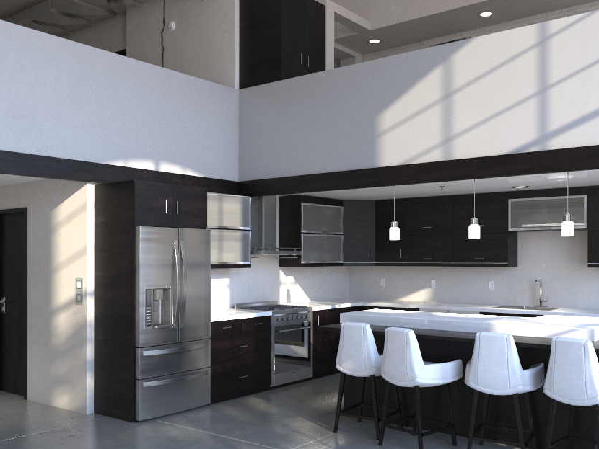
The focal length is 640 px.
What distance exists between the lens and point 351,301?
8628mm

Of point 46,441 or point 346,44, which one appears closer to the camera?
point 46,441

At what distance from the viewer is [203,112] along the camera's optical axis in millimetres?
7329

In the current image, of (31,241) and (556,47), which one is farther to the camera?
(31,241)

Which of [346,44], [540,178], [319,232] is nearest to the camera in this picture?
[540,178]

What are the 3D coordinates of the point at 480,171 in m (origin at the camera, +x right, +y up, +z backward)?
(1.64, 0.48, -5.74)

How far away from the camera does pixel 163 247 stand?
5960 mm

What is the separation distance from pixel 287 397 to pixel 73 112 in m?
3.54

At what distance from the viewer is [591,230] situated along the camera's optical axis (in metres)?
7.00

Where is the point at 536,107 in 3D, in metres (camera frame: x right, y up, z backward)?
(2.05, 1.02, -5.47)

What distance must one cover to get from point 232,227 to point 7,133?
246 centimetres

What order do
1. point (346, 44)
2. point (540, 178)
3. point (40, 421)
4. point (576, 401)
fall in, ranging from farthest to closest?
point (346, 44), point (540, 178), point (40, 421), point (576, 401)

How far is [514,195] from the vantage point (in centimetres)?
757

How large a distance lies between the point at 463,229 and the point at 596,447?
3.78 metres

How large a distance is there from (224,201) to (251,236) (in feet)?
2.65

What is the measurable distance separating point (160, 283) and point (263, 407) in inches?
62.8

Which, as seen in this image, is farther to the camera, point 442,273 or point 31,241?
point 442,273

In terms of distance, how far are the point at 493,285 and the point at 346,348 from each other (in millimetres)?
3483

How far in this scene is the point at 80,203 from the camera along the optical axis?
623 cm

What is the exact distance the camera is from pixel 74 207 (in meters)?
6.29

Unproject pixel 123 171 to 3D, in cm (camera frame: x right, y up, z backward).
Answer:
(-174, 53, -645)

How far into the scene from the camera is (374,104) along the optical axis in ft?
21.4

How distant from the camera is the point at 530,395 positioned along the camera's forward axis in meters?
4.82
